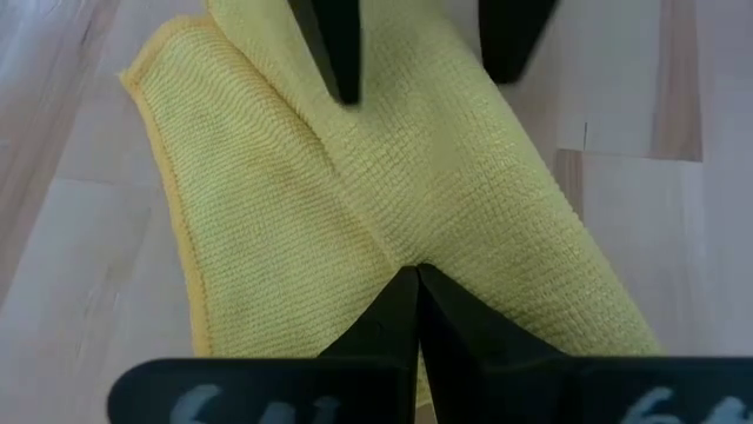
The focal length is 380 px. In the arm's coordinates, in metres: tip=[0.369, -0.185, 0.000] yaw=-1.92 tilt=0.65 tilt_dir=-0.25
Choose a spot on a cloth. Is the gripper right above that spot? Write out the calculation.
Cloth: at (327, 193)
Going straight down, the gripper lands at: (415, 285)
Offset right in the image ≈ -0.026 m
Offset up in the image ≈ 0.028 m
Image right, in the arm's axes = (cos(yaw), sin(yaw)) = (cos(-1.92), sin(-1.92)) = (-0.342, -0.940)
Image up, in the arm's axes = (-sin(yaw), cos(yaw)) = (0.940, -0.342)
Move = offset right · image right + offset up · image up = -0.026 · (-0.342, -0.940) + 0.028 · (0.940, -0.342) = (0.035, 0.015) m
Goal = tip + move = (0.369, -0.185) + (0.035, 0.015) = (0.404, -0.170) m
Length of the move = √(0.035² + 0.015²) = 0.038 m
Lined up (within 0.02 m)? 0.038 ≥ 0.02, so no
